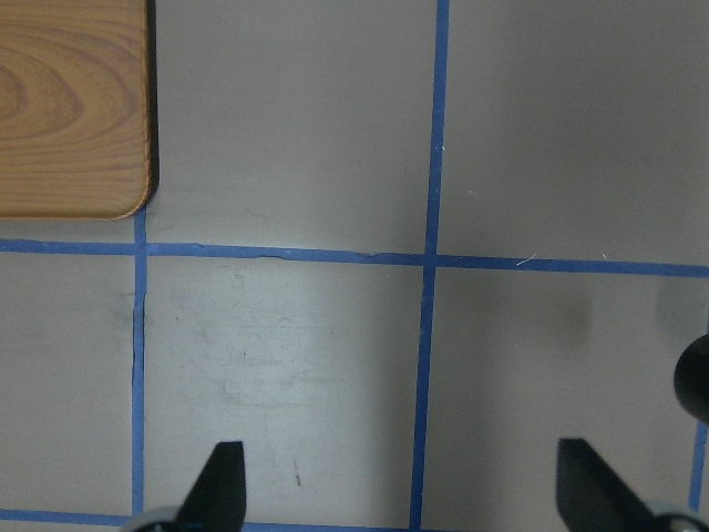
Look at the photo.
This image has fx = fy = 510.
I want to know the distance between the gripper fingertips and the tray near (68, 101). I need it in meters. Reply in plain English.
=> I'd put it at 0.404 m.
